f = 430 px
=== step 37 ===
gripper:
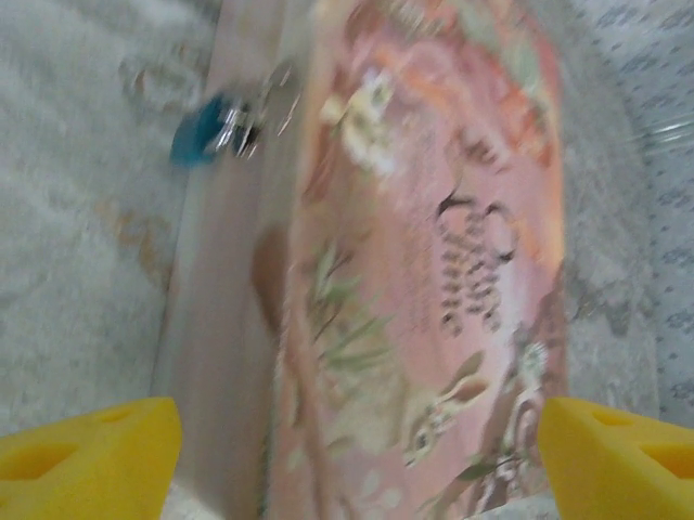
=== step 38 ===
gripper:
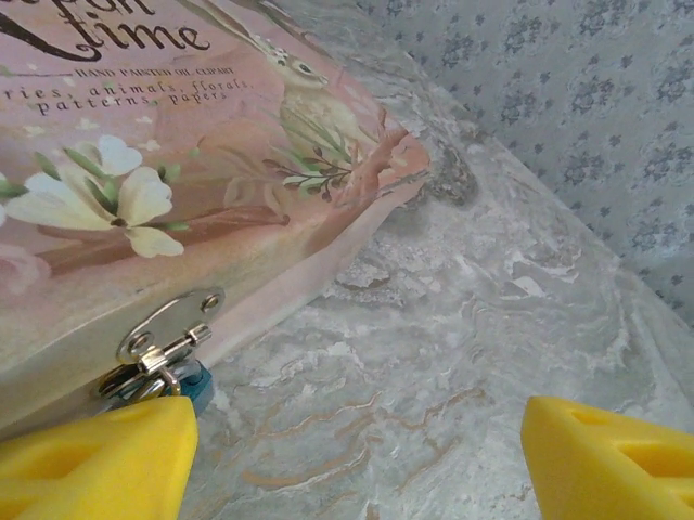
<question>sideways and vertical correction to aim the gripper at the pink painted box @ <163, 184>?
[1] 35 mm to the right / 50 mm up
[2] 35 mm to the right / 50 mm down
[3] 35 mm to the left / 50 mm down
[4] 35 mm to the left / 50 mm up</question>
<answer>4</answer>
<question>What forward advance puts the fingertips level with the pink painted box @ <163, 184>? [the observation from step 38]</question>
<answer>7 mm</answer>
